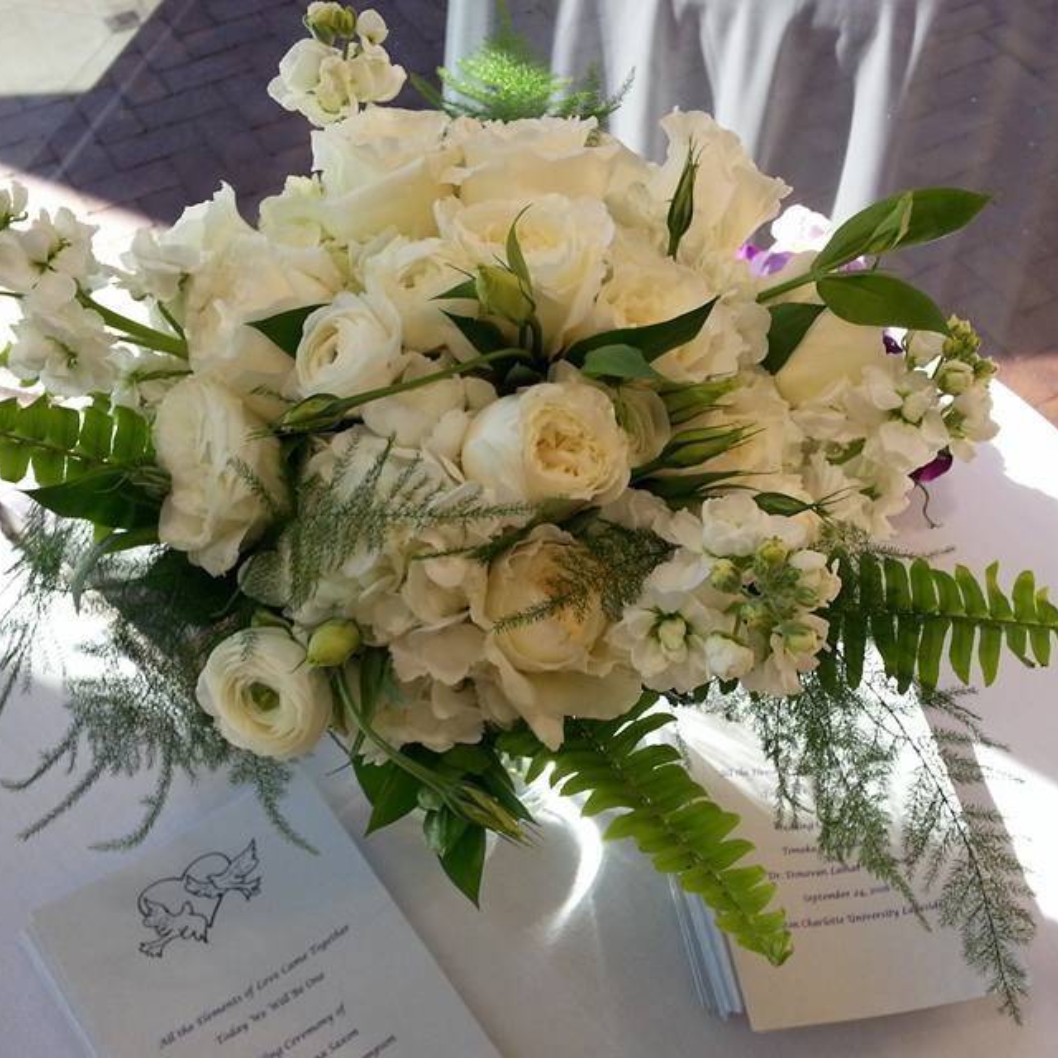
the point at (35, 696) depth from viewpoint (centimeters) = 119
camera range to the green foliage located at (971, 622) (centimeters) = 95
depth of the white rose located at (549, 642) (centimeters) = 88
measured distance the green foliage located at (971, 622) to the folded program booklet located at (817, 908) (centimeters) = 22
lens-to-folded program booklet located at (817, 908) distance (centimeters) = 108
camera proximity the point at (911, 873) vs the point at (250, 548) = point at (250, 548)
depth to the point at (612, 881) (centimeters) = 114
